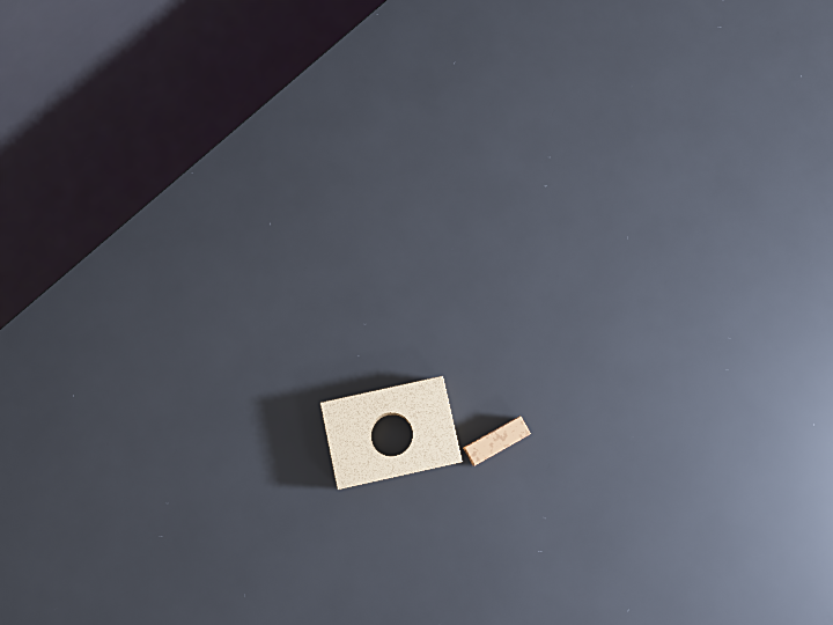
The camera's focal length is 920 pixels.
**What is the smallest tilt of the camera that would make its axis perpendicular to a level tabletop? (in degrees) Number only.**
10

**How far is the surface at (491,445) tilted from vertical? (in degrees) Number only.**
90

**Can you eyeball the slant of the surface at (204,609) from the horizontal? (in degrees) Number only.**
0

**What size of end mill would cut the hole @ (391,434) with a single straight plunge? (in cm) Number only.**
4

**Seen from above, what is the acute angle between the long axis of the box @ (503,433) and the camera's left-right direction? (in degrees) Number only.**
29

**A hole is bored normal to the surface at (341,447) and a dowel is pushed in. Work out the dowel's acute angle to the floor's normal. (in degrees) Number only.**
0

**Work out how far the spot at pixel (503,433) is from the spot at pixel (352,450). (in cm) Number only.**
13

